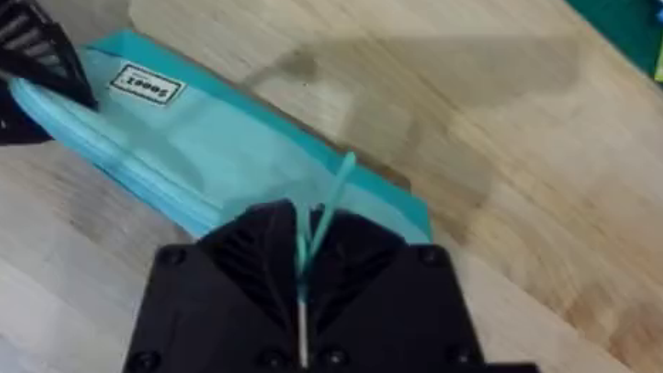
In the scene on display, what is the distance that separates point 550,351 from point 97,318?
0.290 meters

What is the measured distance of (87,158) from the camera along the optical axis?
21.5cm

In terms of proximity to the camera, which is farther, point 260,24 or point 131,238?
point 131,238

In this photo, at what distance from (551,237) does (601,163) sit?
0.171 ft

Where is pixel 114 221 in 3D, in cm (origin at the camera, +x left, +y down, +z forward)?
(13.6, 2.2, 31.8)

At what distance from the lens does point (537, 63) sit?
0.306 meters

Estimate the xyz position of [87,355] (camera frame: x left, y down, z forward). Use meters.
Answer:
(0.161, 0.112, 0.334)

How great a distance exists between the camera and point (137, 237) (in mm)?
320

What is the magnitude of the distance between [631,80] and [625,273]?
116 mm

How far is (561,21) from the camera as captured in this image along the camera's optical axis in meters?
0.302

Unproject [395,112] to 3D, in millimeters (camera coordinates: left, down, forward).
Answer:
(-37, -44, 309)

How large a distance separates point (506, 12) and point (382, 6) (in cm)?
7.0

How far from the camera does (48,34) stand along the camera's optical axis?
21.5 centimetres

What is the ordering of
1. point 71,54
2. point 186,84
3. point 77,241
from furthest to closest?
point 77,241
point 186,84
point 71,54

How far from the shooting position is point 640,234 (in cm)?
32.6

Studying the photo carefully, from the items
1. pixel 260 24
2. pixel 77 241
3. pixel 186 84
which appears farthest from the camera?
pixel 77 241

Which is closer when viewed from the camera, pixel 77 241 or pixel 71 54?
pixel 71 54

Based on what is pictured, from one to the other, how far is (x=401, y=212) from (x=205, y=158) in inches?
4.09

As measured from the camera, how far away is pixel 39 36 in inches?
8.41

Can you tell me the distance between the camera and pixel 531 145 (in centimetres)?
31.5

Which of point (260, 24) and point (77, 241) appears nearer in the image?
point (260, 24)

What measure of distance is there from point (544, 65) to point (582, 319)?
15.9 cm

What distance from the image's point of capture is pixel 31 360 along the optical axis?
0.334 m
